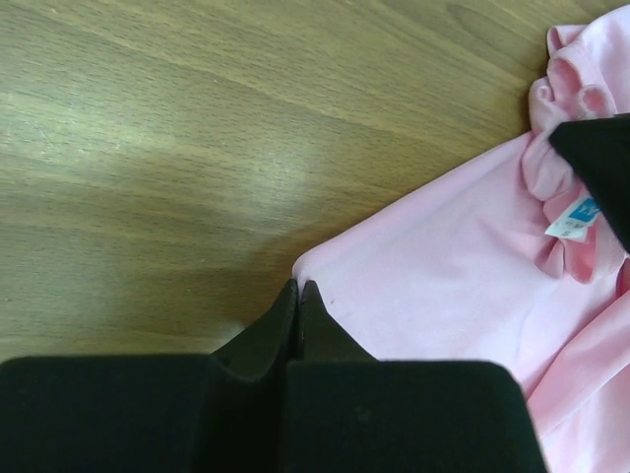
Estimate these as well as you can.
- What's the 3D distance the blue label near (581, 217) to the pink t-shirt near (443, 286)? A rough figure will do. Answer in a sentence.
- The segment joining the blue label near (581, 217) and the pink t-shirt near (443, 286) has a length of 9 cm.
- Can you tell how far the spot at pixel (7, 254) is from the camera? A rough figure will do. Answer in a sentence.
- The distance between the lens and the spot at pixel (7, 254) is 13 cm.
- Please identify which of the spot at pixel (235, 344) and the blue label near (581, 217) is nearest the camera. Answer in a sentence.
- Checking the spot at pixel (235, 344) against the blue label near (581, 217), the one with less depth is the spot at pixel (235, 344).
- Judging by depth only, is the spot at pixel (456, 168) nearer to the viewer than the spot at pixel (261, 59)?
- no
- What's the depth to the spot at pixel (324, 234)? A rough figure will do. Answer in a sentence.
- The z-distance from the camera to the spot at pixel (324, 234) is 18 cm.
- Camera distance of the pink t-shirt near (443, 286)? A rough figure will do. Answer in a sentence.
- Measured from the camera, the pink t-shirt near (443, 286) is 21 cm away.
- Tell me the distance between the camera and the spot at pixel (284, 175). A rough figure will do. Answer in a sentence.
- The spot at pixel (284, 175) is at a depth of 17 cm.
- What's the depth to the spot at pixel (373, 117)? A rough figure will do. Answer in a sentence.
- The distance between the lens and the spot at pixel (373, 117) is 18 cm.
